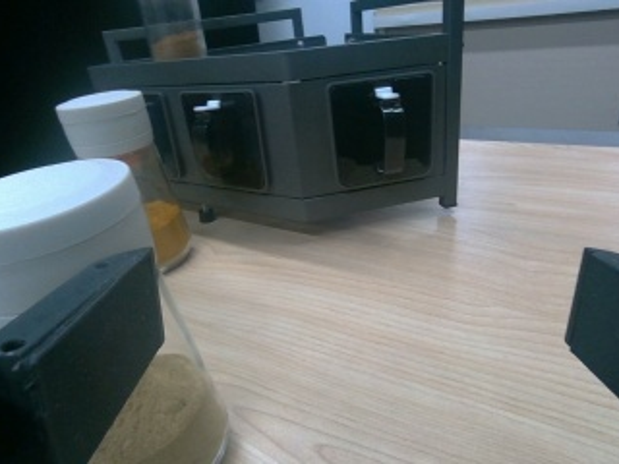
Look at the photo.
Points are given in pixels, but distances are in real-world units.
what is distance between the spot at pixel (569, 84) and the spot at pixel (146, 430) Going straight from the spot at pixel (569, 84) to the spot at pixel (146, 430) covers 1598 millimetres.
which is nearer, the spot at pixel (488, 443) or the spot at pixel (571, 91) Looking at the spot at pixel (488, 443) and the spot at pixel (571, 91), the camera sits closer to the spot at pixel (488, 443).
Estimate how far from the lens the spot at pixel (227, 267) is. In camera coordinates, the spot at pixel (227, 267) has a depth of 338 millimetres.
Estimate depth: the spot at pixel (117, 194). From the look of it, the spot at pixel (117, 194) is 124 millimetres from the camera.
distance camera the spot at pixel (569, 84) The distance from the camera to the spot at pixel (569, 84) comes out to 1339 millimetres.
What's the z-distance of the spot at pixel (146, 430) from the camera? Seen from the camera, the spot at pixel (146, 430) lies at a depth of 144 millimetres.
